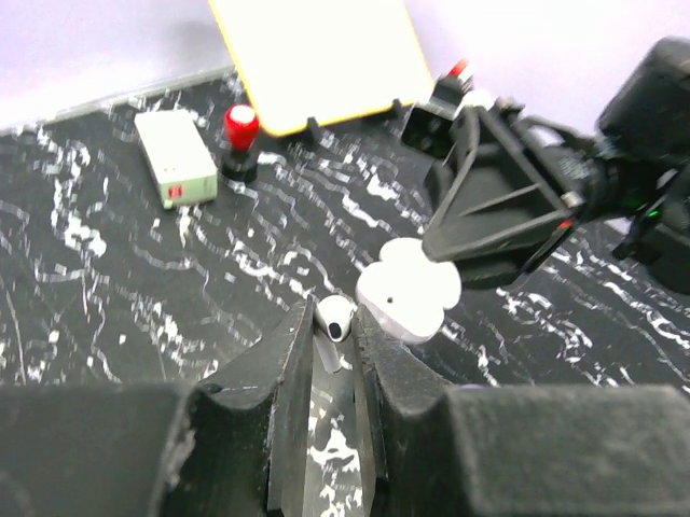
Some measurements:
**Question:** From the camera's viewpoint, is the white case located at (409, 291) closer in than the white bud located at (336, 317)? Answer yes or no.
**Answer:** No

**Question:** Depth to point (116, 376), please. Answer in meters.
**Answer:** About 0.311 meters

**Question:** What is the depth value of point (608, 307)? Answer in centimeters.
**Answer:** About 47.3 centimeters

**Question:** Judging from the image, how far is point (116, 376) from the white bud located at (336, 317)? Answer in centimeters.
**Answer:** About 24.6 centimeters

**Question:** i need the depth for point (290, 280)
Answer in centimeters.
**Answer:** About 40.0 centimeters

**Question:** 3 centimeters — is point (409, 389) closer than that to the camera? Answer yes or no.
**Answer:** No

